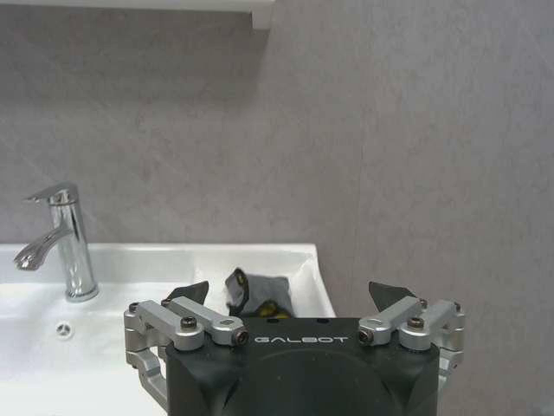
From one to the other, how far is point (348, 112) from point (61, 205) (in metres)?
0.48

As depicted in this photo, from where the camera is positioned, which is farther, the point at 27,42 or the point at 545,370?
the point at 545,370

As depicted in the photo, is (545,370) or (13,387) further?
(545,370)

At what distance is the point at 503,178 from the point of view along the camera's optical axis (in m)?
0.62

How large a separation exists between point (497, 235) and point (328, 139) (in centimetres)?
38.7

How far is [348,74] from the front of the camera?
56.4 centimetres

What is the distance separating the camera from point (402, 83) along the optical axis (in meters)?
0.57

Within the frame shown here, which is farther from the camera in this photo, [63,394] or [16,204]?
[16,204]

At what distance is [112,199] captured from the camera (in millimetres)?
600

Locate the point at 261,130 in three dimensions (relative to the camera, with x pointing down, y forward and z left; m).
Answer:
(-0.137, 0.581, 0.017)

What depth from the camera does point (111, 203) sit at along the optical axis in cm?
60.1

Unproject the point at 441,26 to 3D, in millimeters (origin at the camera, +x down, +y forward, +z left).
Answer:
(-303, 551, -280)

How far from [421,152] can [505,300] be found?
14.56 inches

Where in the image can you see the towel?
(258, 294)

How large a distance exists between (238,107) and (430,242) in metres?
0.44

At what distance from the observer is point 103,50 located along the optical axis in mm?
536

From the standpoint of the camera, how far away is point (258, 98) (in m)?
0.57

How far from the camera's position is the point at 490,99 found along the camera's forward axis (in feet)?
1.92
